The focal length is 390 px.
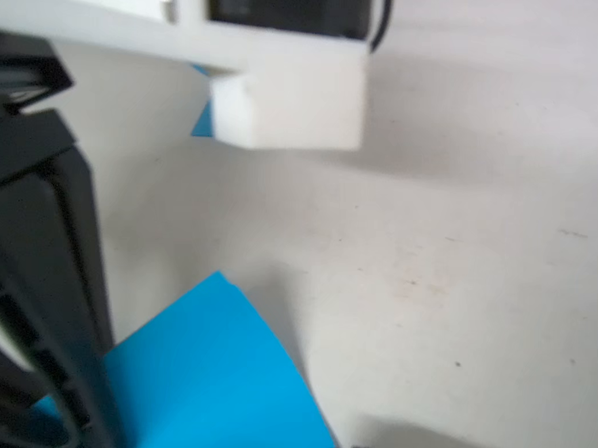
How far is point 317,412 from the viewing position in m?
0.109

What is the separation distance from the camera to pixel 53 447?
0.103 m

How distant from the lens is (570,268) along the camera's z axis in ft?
0.370

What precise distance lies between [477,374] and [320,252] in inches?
2.53

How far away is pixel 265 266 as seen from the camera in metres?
0.145

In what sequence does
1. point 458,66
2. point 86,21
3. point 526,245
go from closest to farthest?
point 86,21
point 526,245
point 458,66

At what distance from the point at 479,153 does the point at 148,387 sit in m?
0.136

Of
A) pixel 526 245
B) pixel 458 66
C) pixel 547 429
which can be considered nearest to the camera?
pixel 547 429

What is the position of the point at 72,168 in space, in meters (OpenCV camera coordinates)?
(-0.048, -0.011, 0.091)

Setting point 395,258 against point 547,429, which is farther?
point 395,258

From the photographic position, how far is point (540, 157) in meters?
0.137

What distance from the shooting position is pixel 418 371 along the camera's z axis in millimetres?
111

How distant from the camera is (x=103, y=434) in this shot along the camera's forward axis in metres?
0.101

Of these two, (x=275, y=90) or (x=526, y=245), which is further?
(x=526, y=245)

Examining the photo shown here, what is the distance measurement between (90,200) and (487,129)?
0.139m

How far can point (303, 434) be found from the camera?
0.108 metres

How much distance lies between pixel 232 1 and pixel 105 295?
0.074 meters

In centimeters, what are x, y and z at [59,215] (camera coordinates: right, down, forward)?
(-5.0, -0.1, 8.9)

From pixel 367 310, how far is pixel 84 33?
97 mm

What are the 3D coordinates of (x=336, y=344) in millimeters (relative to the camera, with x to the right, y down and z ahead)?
(13, 36, 122)

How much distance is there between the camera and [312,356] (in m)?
0.122

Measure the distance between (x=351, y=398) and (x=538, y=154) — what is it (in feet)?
0.352

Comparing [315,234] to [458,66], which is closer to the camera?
[315,234]
